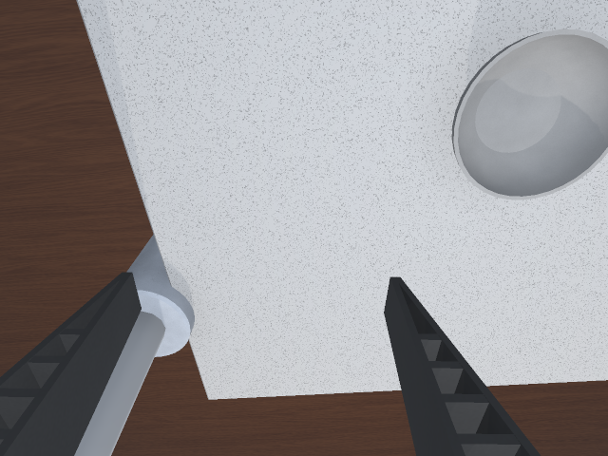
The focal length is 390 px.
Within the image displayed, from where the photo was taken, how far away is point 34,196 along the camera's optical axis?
1103mm

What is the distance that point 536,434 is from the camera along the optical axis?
159.8 cm

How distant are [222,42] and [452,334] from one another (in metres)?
0.36

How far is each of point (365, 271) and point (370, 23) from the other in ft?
0.70

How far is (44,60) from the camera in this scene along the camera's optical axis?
92.6 cm

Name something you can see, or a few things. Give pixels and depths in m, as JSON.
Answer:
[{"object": "bowl", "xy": [535, 115], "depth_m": 0.295}]

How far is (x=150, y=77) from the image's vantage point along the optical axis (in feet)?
0.95

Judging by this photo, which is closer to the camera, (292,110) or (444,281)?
(292,110)

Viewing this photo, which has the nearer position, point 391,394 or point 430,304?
point 430,304

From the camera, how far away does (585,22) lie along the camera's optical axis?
0.27m

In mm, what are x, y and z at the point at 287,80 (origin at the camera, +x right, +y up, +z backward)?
(-12, 111, -289)

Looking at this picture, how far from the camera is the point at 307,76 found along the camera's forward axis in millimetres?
288

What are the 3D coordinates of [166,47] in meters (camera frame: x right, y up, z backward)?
(-0.100, 0.131, -0.280)

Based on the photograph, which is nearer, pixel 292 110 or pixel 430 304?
pixel 292 110

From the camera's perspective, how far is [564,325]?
0.40 metres

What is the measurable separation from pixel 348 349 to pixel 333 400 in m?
1.22

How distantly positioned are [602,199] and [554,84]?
0.12 meters

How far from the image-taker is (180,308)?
37.9 centimetres
